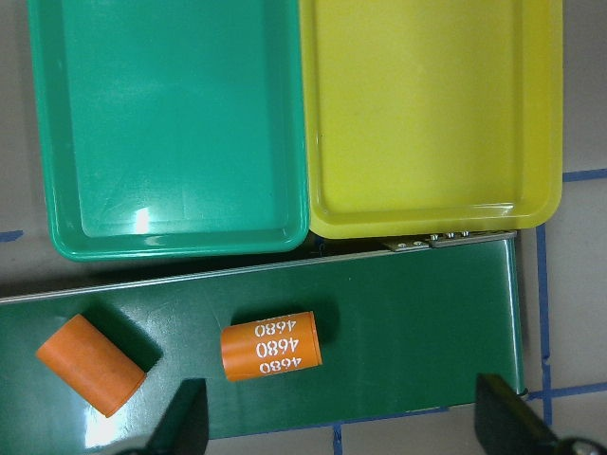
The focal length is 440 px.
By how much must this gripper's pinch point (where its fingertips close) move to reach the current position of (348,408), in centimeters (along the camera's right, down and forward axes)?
(2.6, 11.3, 25.4)

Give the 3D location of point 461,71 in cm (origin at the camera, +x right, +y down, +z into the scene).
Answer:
(15.7, -15.8, 45.2)

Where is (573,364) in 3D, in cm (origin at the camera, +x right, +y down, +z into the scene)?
(29.5, 15.7, 48.8)

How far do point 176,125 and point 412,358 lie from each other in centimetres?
32.3

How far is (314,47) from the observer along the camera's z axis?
43.8cm

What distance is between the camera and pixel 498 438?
0.128m

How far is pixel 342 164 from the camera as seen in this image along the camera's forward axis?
454 millimetres

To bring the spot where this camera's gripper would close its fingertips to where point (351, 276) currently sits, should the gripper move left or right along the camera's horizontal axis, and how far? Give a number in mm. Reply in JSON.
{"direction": "right", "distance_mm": 28}

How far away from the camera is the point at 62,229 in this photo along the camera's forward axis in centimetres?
42.8

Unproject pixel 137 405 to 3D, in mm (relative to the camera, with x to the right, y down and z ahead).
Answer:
(-160, 169, 408)

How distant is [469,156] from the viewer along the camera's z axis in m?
0.461

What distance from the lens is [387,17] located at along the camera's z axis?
1.454 feet

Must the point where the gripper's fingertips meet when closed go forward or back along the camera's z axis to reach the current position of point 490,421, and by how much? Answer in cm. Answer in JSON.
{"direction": "back", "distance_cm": 2.6}

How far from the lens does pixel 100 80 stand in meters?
0.434

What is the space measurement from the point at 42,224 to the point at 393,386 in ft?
1.263

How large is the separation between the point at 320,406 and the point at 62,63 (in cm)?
41.5

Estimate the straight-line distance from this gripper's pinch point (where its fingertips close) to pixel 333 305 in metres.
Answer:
0.246

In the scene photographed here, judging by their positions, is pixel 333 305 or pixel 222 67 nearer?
pixel 333 305

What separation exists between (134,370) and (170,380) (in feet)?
0.111

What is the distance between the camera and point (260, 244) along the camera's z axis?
431 mm

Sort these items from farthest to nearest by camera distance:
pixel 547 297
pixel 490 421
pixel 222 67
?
pixel 547 297, pixel 222 67, pixel 490 421

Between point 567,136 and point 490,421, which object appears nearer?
point 490,421

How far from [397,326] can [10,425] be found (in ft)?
1.220

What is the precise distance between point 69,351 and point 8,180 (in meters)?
0.193

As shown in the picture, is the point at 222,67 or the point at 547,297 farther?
the point at 547,297

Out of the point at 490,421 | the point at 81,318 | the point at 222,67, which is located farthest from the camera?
the point at 222,67

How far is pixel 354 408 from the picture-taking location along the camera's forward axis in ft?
1.356
